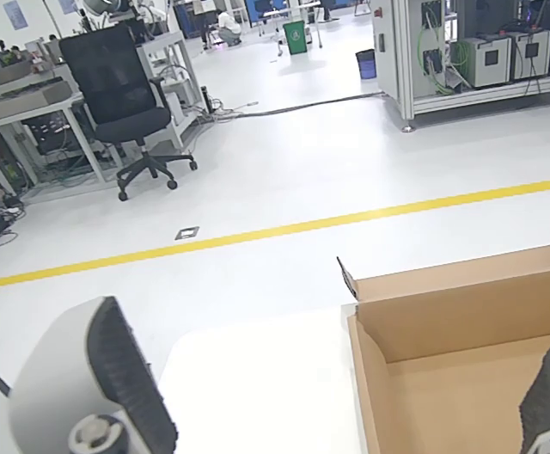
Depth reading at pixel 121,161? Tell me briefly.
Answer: Around 3.75 metres.
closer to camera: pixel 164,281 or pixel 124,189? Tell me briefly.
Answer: Pixel 164,281, I think.
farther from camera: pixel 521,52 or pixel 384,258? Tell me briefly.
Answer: Pixel 521,52 is farther.
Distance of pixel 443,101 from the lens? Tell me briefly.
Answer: Depth: 2.96 metres.
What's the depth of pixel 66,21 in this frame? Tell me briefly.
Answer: Roughly 4.55 metres.
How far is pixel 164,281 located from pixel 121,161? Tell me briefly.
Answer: Around 2.01 metres.
